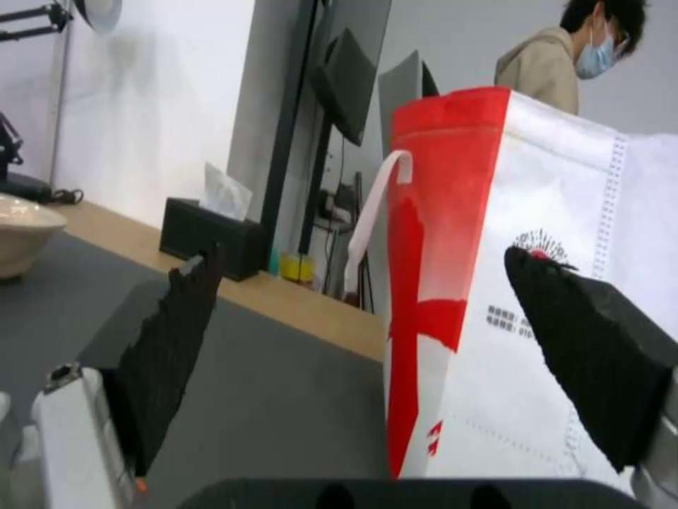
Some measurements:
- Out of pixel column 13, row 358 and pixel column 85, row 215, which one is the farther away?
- The more distant is pixel column 85, row 215.
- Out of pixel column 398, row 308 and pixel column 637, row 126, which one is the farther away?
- The more distant is pixel column 637, row 126.
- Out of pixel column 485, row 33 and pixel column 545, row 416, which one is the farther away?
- The more distant is pixel column 485, row 33.
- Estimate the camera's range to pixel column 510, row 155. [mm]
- Pixel column 510, row 155 sits about 245 mm away.
